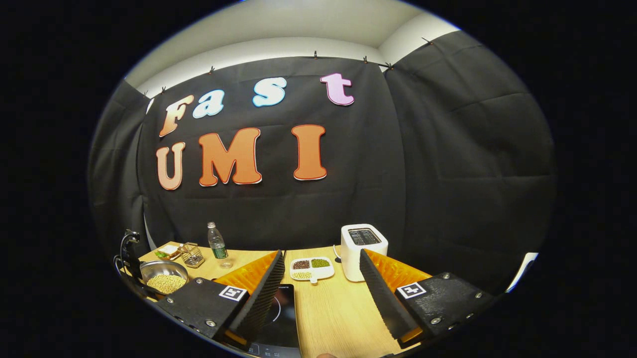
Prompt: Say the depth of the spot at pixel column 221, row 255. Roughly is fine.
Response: Approx. 47 centimetres

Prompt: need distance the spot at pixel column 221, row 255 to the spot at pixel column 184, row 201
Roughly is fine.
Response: Approx. 48 centimetres

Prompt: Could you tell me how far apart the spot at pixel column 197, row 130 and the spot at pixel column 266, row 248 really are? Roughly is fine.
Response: Approx. 85 centimetres

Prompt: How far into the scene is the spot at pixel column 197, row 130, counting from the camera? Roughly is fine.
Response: Approx. 67 centimetres

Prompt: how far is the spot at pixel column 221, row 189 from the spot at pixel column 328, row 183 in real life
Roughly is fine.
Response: Approx. 55 centimetres

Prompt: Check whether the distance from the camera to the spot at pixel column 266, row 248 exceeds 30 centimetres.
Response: Yes

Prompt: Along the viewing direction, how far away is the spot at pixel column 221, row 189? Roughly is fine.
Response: Approx. 70 centimetres

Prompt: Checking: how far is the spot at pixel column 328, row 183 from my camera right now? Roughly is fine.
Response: Approx. 79 centimetres

